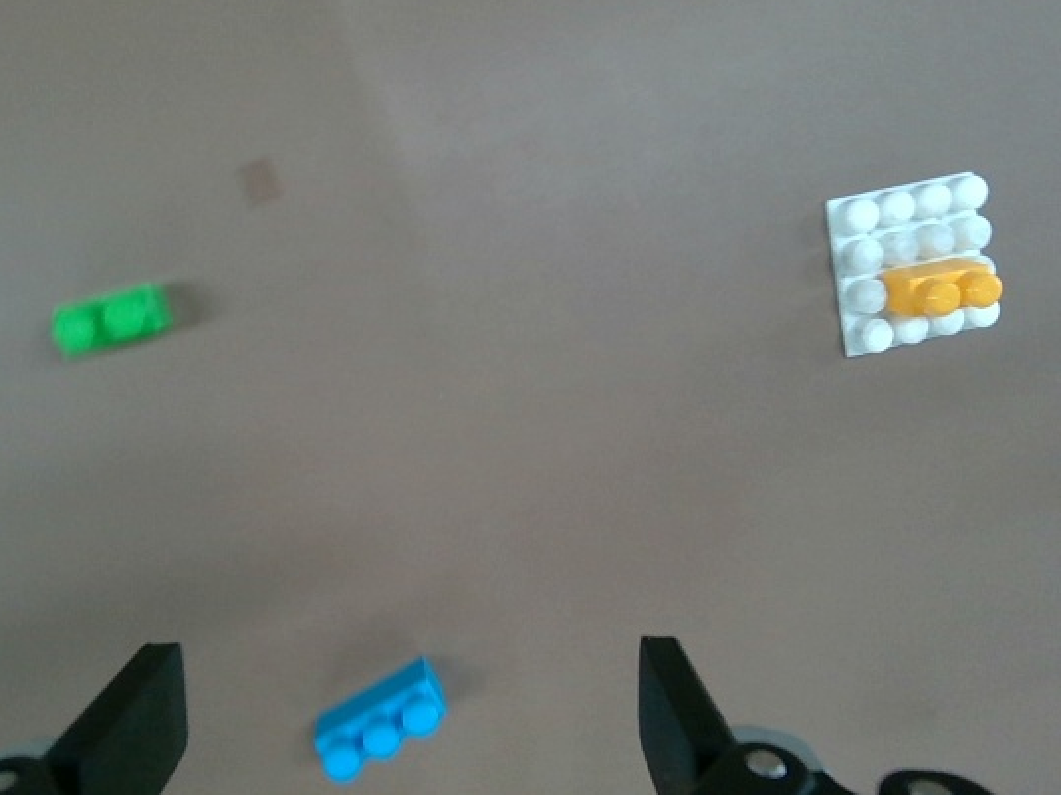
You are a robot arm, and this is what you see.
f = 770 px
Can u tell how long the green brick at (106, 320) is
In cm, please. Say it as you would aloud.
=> Seven centimetres
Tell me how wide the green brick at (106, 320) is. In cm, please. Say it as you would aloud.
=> Three centimetres
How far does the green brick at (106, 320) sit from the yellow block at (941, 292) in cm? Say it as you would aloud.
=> Fifty-eight centimetres
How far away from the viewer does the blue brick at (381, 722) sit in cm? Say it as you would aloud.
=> Fifty-six centimetres
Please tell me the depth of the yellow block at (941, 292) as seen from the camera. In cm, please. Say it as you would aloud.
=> Fifty-six centimetres
